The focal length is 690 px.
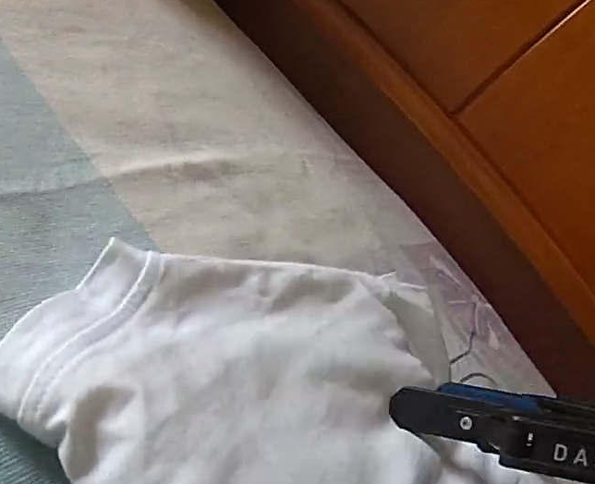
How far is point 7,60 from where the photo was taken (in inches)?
12.37

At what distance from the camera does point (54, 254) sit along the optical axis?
242mm

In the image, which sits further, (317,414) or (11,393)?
(317,414)

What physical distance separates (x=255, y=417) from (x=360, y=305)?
0.381 ft

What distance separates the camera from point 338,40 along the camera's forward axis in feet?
1.935

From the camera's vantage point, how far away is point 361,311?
320mm

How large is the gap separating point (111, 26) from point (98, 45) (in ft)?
0.134

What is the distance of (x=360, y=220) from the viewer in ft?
1.495

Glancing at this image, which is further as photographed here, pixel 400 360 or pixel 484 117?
pixel 484 117

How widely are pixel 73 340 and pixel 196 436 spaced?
0.151ft

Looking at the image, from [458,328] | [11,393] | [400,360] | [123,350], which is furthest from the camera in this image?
[458,328]

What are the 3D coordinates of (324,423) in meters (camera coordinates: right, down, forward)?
(0.010, 0.065, 0.243)

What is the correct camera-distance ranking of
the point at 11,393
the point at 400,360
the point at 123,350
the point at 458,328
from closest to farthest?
the point at 11,393, the point at 123,350, the point at 400,360, the point at 458,328

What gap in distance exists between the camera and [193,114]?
1.329ft

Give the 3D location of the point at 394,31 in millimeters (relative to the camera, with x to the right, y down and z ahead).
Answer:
(86, -189, 590)

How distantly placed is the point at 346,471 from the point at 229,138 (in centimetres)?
24.1

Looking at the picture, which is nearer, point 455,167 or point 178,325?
point 178,325

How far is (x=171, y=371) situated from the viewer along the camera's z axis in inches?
8.15

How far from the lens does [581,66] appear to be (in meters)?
0.529

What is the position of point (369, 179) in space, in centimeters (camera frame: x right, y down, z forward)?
(5.7, -5.1, 55.2)

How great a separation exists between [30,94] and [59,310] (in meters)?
0.145

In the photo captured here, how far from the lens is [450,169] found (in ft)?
1.837
